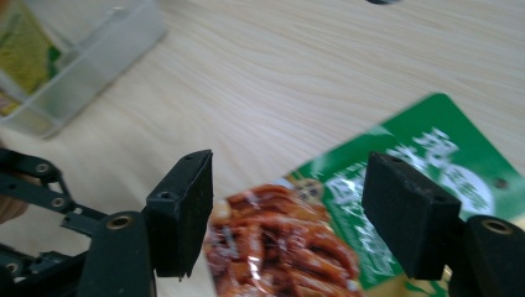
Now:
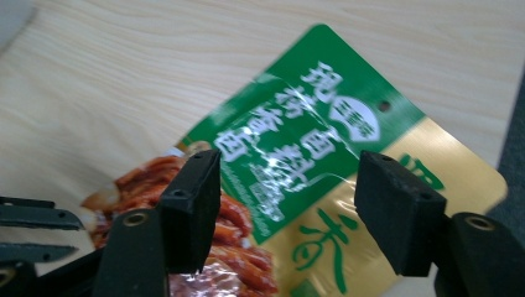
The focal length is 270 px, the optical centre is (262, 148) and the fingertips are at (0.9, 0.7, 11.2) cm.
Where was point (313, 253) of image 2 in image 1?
out of view
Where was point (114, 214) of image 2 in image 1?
[225, 228]
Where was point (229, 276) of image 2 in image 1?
out of view
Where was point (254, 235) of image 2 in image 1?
[360, 280]
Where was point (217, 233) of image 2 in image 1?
[323, 269]
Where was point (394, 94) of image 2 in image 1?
[512, 173]
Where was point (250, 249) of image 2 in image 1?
[355, 292]
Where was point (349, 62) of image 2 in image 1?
[467, 133]
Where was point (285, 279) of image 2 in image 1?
out of view
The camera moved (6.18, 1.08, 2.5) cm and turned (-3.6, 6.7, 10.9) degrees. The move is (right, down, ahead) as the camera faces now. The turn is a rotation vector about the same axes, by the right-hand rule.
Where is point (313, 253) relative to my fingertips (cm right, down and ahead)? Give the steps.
Match in image 1: out of view, so can't triangulate
Estimated depth ≈ 15.6 cm
Right of the camera = (x - centre x) * depth / focal length = (313 - 262) * 15.6 / 270 = 2.9 cm
Down from the camera = (y - centre y) * depth / focal length = (253 - 148) * 15.6 / 270 = 6.1 cm
Offset = (right, down, depth) - fingertips = (2.9, 6.1, 15.6) - (0.9, 0.7, 11.2) = (2.0, 5.4, 4.4) cm
Would the fingertips close on that exact spot? no
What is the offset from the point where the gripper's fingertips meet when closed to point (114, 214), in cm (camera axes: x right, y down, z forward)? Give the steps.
Match in image 1: (225, 228)
Lens distortion: small
With the camera's turn undone = (225, 228) rotated by (3.6, -6.7, -10.9) degrees = (208, 220)
Parallax in x = 208 - 114 = 94 px
Pixels from centre = 208 - 262 = -54 px
Depth = (focal length * move right - pixels from centre * move ahead) / parallax = (270 * 6.18 - (-54) * 2.5) / 94 = (1668.6 - (-135)) / 94 = 1803.6 / 94 = 19.2 cm
Right of the camera = (x - centre x) * depth / focal length = (114 - 262) * 19.2 / 270 = -10.5 cm
Down from the camera = (y - centre y) * depth / focal length = (214 - 148) * 19.2 / 270 = 4.7 cm
Offset = (right, down, depth) - fingertips = (-10.5, 4.7, 19.2) - (0.9, 0.7, 11.2) = (-11.4, 4.0, 8.0) cm
Would the fingertips close on that exact spot? no
